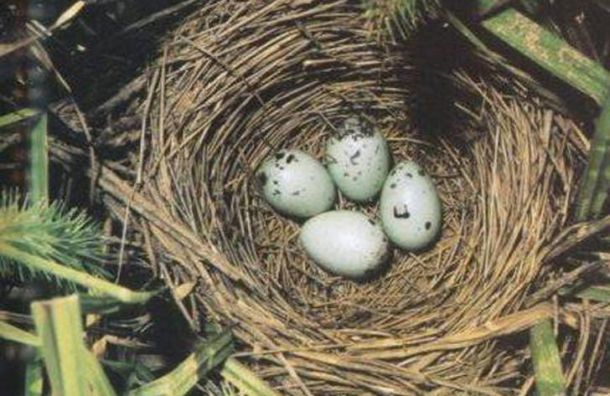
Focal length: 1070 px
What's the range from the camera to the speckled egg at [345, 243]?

About 236 millimeters

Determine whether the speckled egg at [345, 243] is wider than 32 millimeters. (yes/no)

No

